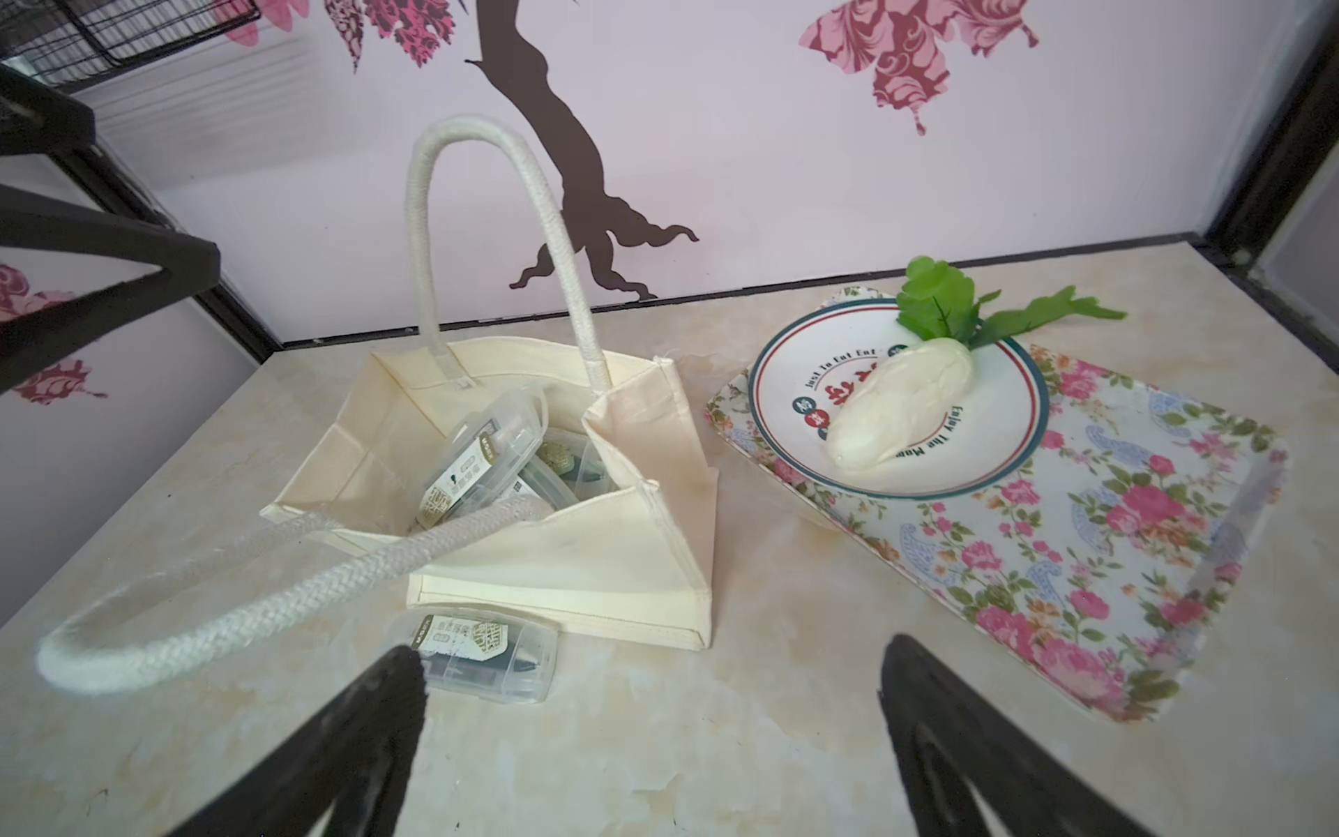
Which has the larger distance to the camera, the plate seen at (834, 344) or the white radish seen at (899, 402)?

The plate.

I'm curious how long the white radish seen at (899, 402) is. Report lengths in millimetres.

Approximately 124 mm.

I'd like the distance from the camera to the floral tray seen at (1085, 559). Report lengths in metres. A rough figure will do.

Approximately 0.27 m.

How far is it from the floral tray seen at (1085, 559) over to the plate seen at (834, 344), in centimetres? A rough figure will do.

Approximately 22 cm.

